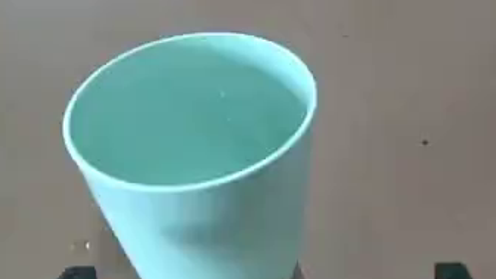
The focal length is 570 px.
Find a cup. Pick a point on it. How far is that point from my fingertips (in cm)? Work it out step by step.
Where the fingertips would meet: at (271, 267), depth ~ 15.6 cm
Cup: at (188, 132), depth ~ 22.3 cm
Forward = object depth - fingertip depth = 22.3 - 15.6 = 6.7 cm
Right of the fingertips ~ -3.6 cm
Down from the fingertips ~ -2.9 cm
Straight-line distance = sqrt(forward**2 + right**2 + down**2) = sqrt(6.7**2 + (-3.6)**2 + (-2.9)**2) = 8.1 cm
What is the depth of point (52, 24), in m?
0.382
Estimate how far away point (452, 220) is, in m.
0.236
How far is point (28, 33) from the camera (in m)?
0.374
